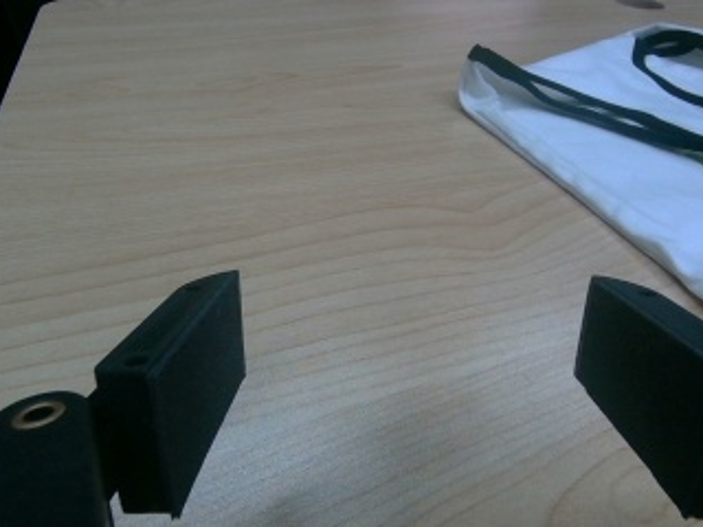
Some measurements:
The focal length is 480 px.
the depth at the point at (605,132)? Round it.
26 cm
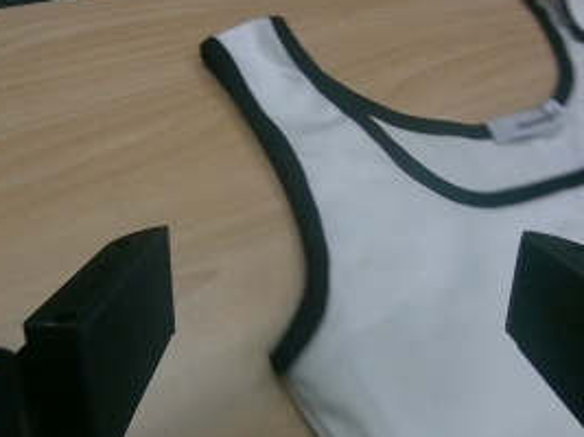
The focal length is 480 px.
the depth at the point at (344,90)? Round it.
25 cm
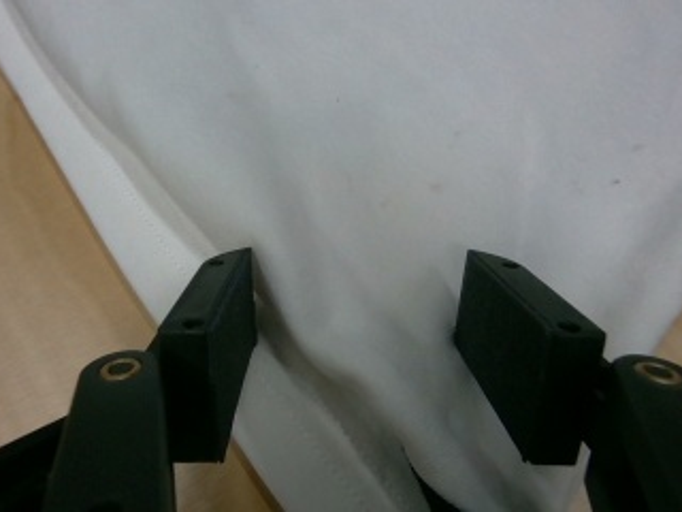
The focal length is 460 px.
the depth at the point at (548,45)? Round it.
15 cm
